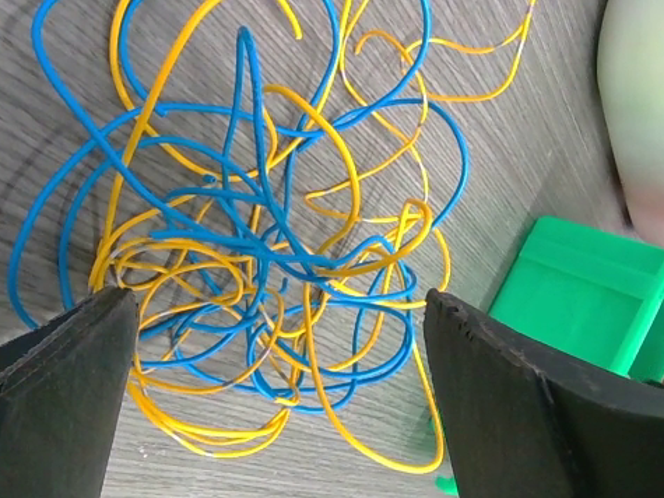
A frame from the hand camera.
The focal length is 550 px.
[request] Say whether pixel <45, 389> is located less than 5 inches from the camera that shot this. Reply YES or NO.
[reply] YES
[request] depth from camera for pixel <53, 298>
(Unit: inches) No need to be exact. Leave out the unit.
[reply] 6
[request] Judging from the image, how far is pixel <78, 6> from pixel <573, 456>? (Unit: inches) No need to be exact. Leave out the unit.
[reply] 5
